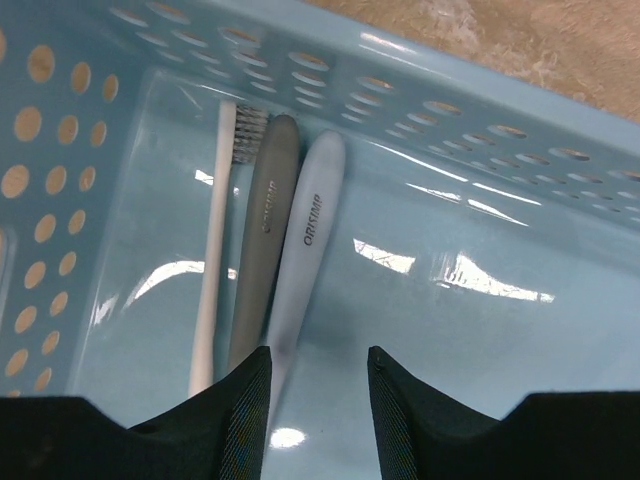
(1) The blue brush at <305, 240> is it farther from camera than the point at <436, 117>? Return a boolean.
Solution: True
(2) farther from camera: the point at <336, 357> or the basket at <14, 150>?
Solution: point at <336, 357>
(3) What's the distance to the point at <107, 264> from the camera position (inches)? Roughly is fine. Digits only.
Solution: 6
(4) How much is the distance from the basket at <14, 150> to the blue brush at <305, 240> (inches)? Roughly is fine. Digits only.
Solution: 3
(5) What's the camera depth reading for the point at <583, 94> (inches)? Roughly is fine. Digits only.
Solution: 6
(6) is the point at <156, 19> nearer to camera compared to the point at <126, 387>
Return a boolean.
Solution: True
